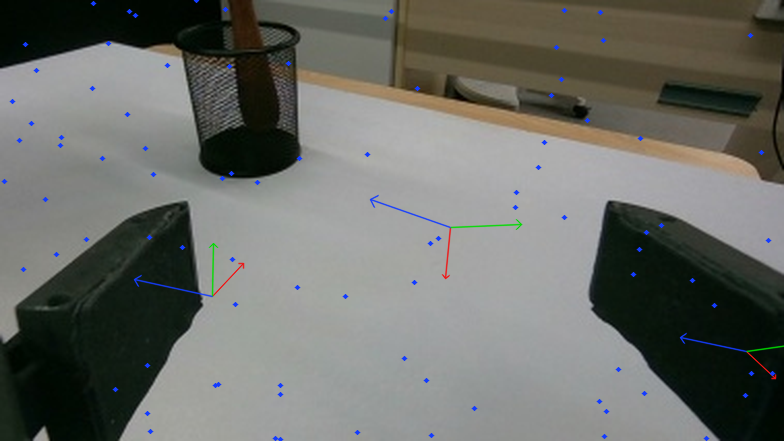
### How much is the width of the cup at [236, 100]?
That'd be about 7.6 cm.

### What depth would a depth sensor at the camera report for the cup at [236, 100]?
It's roughly 31.1 cm from the lens.

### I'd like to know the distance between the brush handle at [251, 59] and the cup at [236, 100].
I'd say 3.1 cm.

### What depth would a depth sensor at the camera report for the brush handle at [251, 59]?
Somewhere near 29.8 cm.

